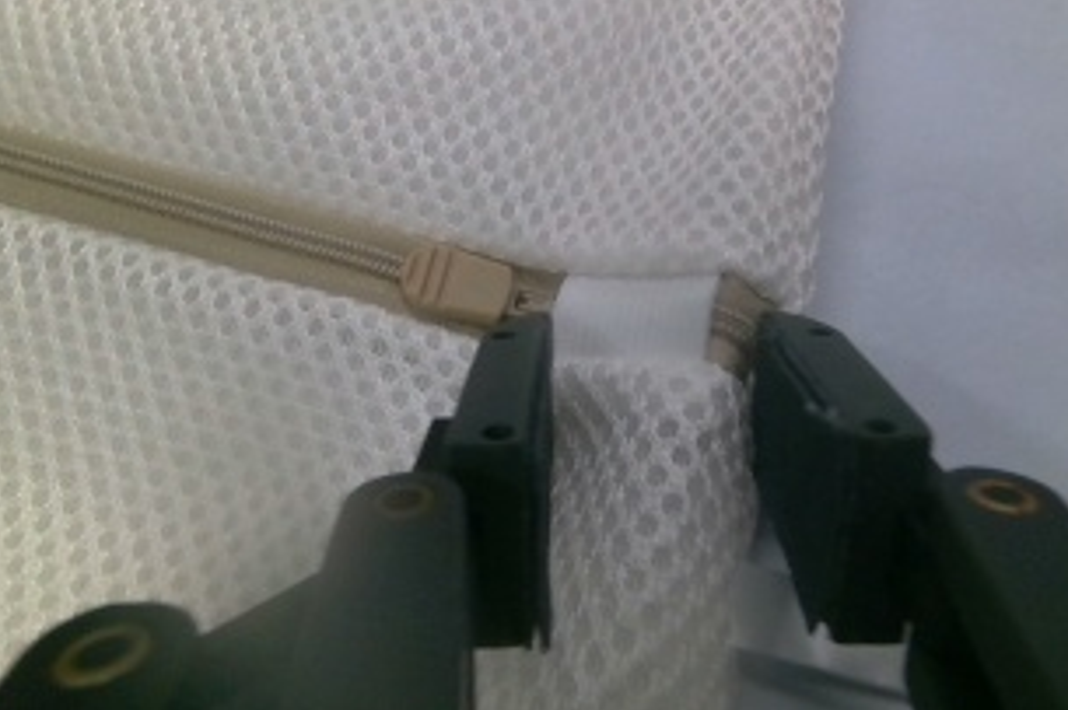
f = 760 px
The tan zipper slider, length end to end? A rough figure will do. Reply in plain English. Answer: around 16 mm
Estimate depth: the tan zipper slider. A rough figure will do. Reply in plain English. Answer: Close to 110 mm.
